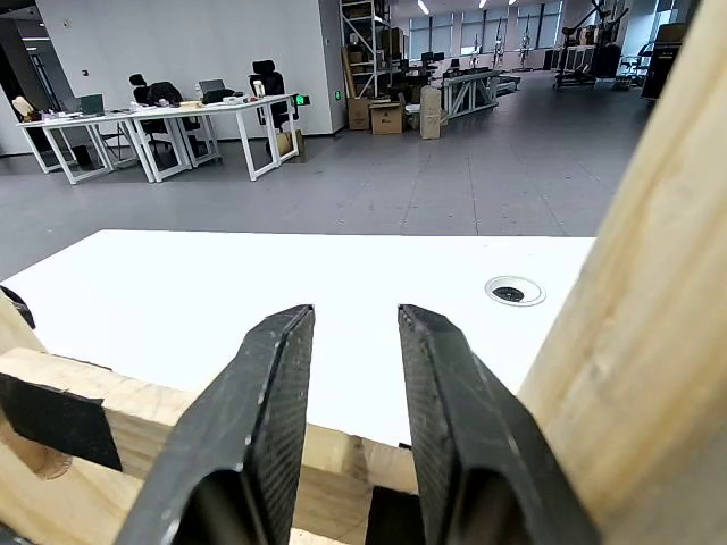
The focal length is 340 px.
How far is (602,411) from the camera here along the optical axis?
0.305ft

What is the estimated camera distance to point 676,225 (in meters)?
0.08

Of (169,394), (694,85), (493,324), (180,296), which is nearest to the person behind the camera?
(694,85)

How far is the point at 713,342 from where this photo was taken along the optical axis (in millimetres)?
69

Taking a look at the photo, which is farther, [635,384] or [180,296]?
[180,296]

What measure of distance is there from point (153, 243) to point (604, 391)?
2.019ft

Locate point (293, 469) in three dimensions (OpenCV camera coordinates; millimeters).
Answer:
(-13, 35, 71)

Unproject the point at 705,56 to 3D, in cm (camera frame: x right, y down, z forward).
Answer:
(7.7, -5.3, 7.4)

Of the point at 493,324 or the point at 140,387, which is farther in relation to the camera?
the point at 493,324

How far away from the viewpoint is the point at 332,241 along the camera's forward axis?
489 millimetres

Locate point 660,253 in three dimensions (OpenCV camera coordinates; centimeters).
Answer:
(7.6, -1.1, 8.6)

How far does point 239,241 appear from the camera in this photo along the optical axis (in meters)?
0.53

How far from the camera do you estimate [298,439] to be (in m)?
0.07

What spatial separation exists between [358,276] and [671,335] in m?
0.34

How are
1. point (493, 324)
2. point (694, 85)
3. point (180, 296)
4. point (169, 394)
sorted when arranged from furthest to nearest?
1. point (180, 296)
2. point (493, 324)
3. point (169, 394)
4. point (694, 85)

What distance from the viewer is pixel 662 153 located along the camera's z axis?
0.09 m

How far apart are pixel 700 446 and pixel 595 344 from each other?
0.03m

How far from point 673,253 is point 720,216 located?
0.01 m

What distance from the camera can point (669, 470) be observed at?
8.1 cm

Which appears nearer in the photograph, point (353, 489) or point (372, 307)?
point (353, 489)

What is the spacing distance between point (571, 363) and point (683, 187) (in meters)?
0.06

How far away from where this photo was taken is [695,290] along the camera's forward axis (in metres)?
0.07

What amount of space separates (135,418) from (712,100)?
17.1 centimetres
